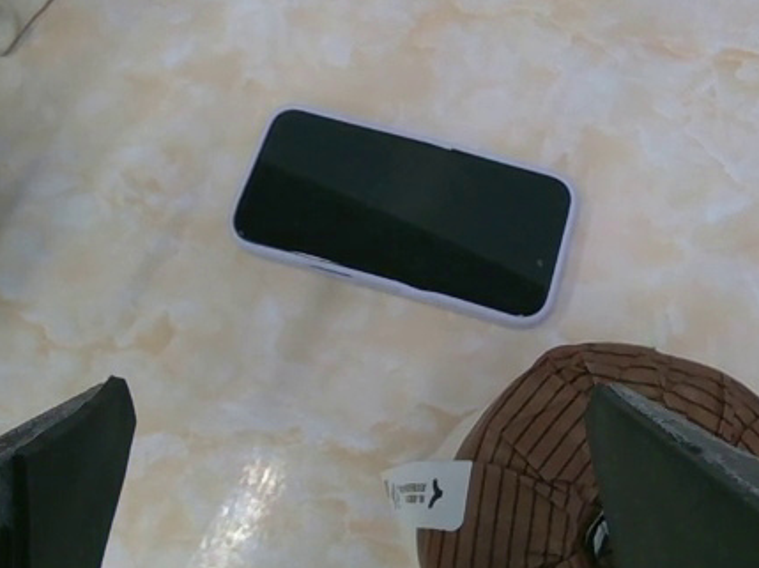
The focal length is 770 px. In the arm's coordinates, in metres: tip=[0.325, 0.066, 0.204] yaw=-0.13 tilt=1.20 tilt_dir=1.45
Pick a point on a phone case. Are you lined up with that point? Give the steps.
Phone case: at (303, 260)
Where the gripper would land if lowered straight down: (379, 487)
Error right in the picture ≈ -0.034 m
Error up in the picture ≈ 0.100 m
Picture right, in the arm's axes = (cos(yaw), sin(yaw)) = (cos(-0.13), sin(-0.13)) = (0.992, -0.130)
Picture up, in the arm's axes = (-sin(yaw), cos(yaw)) = (0.130, 0.992)
Move = error right · picture right + error up · picture up = -0.034 · (0.992, -0.130) + 0.100 · (0.130, 0.992) = (-0.021, 0.104) m
New position = tip + move = (0.325, 0.066) + (-0.021, 0.104) = (0.304, 0.170) m
Distance to move = √((-0.021)² + 0.104²) = 0.106 m
Lined up (within 0.02 m)? 0.106 ≥ 0.02, so no
